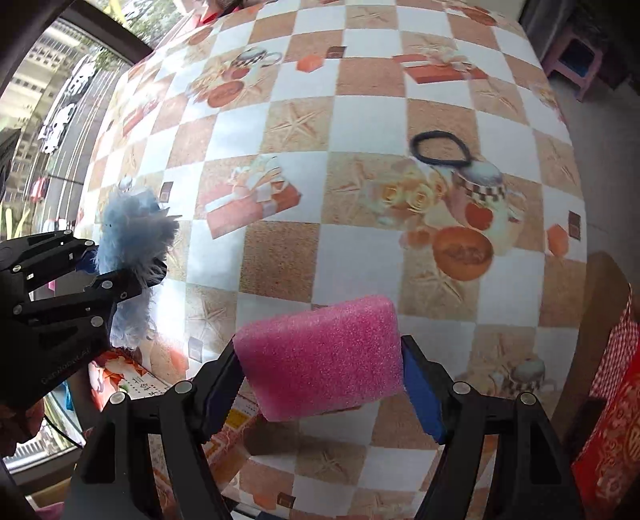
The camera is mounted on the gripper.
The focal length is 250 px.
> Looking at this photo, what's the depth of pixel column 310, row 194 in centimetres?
19.4 cm or so.
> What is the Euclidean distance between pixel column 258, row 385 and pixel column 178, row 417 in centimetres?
My estimate is 4.4 cm.
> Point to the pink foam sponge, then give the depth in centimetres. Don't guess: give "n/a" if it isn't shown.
column 324, row 360, 9.7 cm
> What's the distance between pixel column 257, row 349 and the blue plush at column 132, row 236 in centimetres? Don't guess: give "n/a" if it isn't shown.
Around 8.2 cm.
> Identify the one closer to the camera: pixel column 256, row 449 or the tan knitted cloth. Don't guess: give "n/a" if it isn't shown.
n/a
